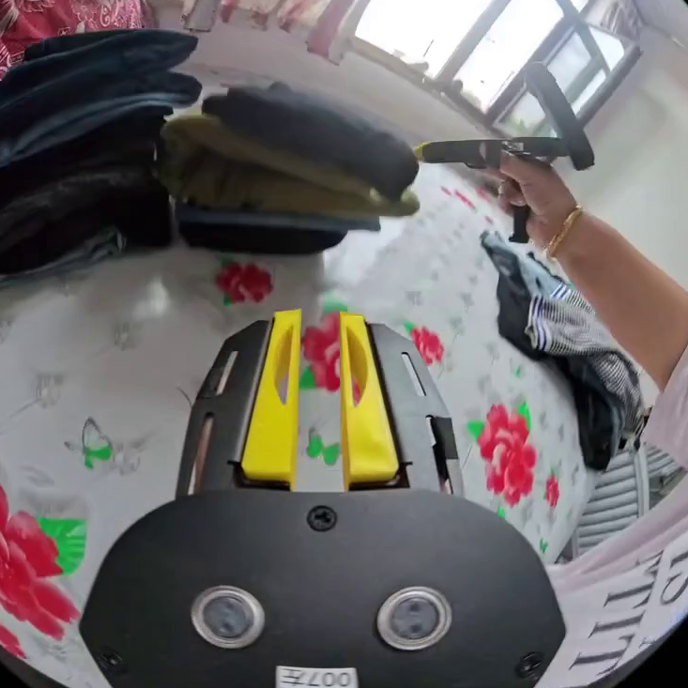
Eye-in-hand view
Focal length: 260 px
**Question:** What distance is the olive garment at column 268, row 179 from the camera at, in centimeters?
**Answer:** The camera is 24.9 centimeters from the olive garment at column 268, row 179.

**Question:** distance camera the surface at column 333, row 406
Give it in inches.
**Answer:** 13.5 inches from the camera.

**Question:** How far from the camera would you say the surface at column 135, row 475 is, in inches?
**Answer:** The surface at column 135, row 475 sits about 7.7 inches away.

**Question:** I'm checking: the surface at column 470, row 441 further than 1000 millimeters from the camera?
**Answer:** nope

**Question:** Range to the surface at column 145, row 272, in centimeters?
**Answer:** Looks like 28.6 centimeters.

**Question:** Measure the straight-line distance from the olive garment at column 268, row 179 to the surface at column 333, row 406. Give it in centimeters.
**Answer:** The distance is about 28.8 centimeters.

